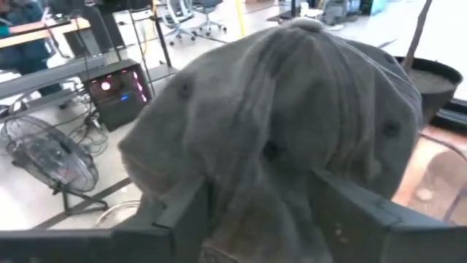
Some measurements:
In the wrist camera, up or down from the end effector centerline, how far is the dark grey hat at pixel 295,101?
3.4 cm up

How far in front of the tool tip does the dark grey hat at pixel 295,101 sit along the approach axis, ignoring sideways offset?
0.5 cm

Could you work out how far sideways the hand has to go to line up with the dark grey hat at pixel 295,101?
1.6 cm to the right

